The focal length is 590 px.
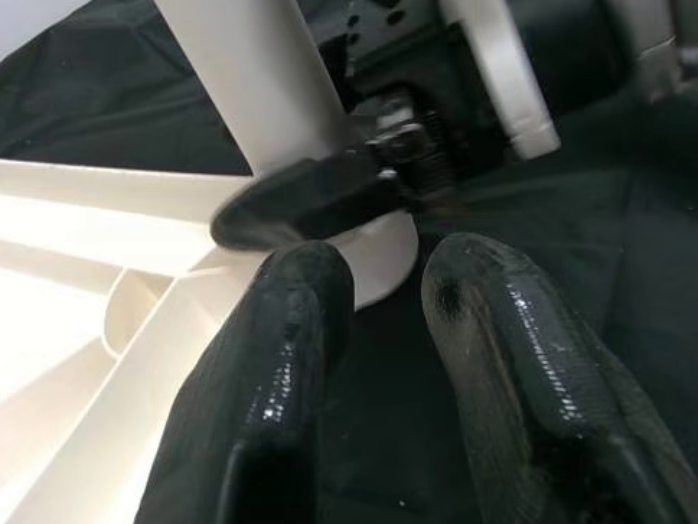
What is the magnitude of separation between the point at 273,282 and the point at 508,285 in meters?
0.030

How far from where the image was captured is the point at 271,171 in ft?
0.604

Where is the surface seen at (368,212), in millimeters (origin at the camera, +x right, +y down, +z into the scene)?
(5, -13, 159)

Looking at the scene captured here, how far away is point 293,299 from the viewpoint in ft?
0.241

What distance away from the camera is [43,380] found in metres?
0.205

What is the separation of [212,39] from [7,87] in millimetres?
370

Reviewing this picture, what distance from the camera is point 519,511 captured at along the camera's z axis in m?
0.068

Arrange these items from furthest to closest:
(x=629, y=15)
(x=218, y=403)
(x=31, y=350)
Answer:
(x=31, y=350) > (x=629, y=15) > (x=218, y=403)

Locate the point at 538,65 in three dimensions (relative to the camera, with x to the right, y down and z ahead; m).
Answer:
(0.048, -0.050, 0.147)

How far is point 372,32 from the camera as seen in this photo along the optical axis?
15.3 cm

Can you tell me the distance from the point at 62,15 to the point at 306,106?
0.476 meters

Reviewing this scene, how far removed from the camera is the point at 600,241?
207mm

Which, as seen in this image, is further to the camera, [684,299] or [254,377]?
[684,299]

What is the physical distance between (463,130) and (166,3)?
0.287 feet

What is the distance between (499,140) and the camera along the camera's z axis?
15.5 cm

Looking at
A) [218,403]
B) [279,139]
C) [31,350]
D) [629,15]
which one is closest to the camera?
[218,403]

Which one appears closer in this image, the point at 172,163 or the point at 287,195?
the point at 287,195

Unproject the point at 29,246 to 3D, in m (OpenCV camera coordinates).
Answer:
(-0.145, -0.007, 0.263)

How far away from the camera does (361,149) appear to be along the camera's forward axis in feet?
0.508

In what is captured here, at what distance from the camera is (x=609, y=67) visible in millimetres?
146

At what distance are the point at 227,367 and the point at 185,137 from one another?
0.925ft

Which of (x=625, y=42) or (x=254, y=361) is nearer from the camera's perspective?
(x=254, y=361)

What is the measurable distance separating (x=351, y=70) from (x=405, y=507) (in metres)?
0.124
